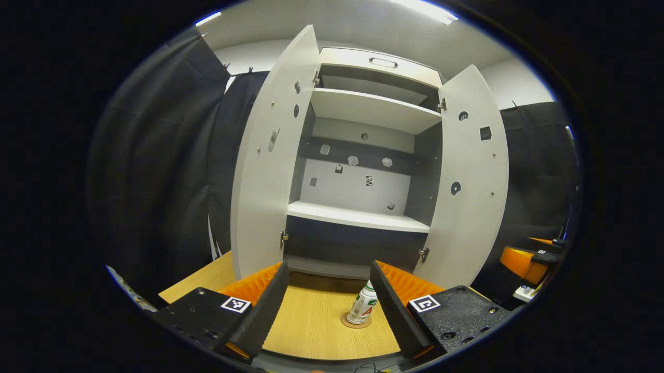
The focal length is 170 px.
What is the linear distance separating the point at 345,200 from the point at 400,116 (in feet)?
1.490

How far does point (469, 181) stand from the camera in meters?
0.306

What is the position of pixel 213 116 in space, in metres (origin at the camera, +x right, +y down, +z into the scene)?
(-0.679, -0.478, 0.688)

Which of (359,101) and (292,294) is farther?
(359,101)

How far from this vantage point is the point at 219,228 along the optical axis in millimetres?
776

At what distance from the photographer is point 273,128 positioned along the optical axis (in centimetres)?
26.6

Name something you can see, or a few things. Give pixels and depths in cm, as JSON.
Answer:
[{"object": "open cabinet", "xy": [363, 156], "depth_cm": 70.2}, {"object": "small plastic bottle", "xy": [362, 305], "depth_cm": 28.3}]

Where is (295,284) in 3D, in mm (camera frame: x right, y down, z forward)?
(-126, 379, 484)

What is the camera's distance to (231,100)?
757 millimetres

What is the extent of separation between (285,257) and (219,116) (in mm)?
936

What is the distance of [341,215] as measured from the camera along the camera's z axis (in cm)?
50.8

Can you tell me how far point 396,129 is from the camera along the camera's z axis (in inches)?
26.77

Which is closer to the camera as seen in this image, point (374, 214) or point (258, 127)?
point (258, 127)

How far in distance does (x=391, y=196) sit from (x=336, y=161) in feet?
0.996

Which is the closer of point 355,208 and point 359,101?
point 359,101

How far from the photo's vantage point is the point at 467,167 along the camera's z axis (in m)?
0.318

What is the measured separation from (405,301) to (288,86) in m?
0.398

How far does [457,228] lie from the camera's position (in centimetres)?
31.6
